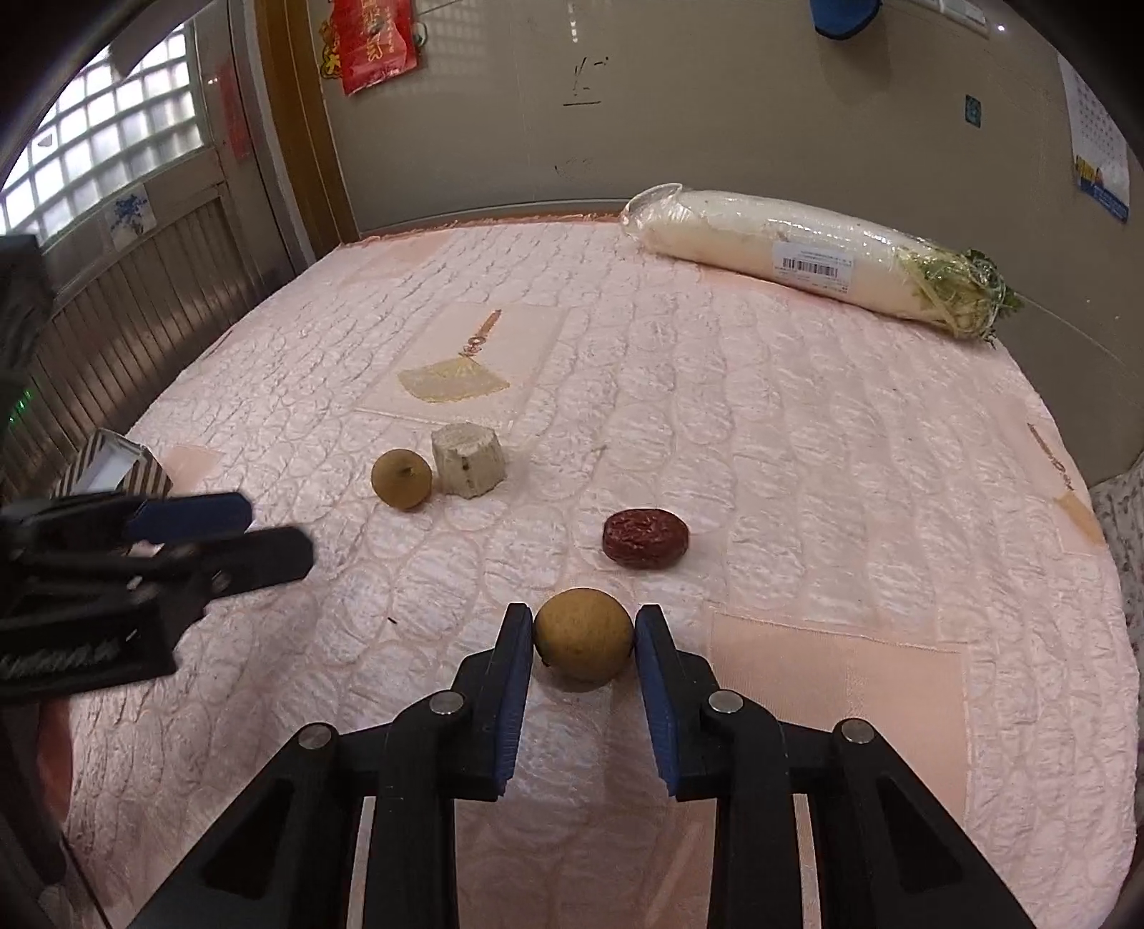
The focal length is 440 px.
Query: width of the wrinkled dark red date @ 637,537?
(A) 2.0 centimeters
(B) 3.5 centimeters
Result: (A) 2.0 centimeters
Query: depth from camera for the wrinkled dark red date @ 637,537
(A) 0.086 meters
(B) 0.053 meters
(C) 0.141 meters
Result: (C) 0.141 meters
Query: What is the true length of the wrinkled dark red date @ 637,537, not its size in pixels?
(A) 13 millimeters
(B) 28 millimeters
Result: (B) 28 millimeters
